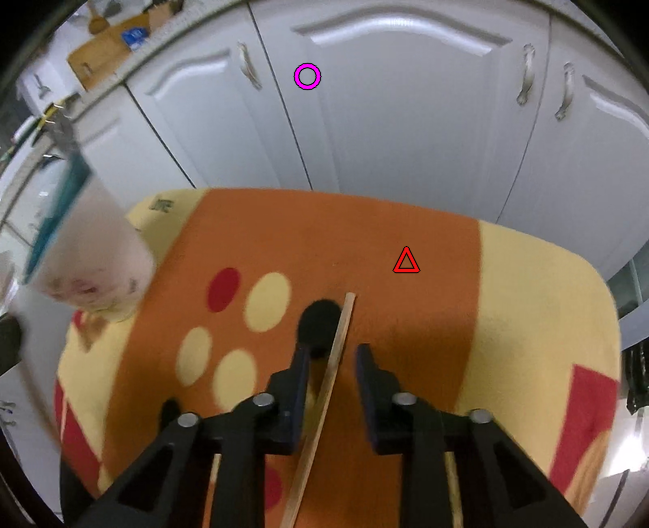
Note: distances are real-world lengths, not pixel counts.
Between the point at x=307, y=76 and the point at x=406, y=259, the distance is 0.382m.
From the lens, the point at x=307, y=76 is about 0.308m away.
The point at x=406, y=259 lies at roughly 0.153m from the camera.
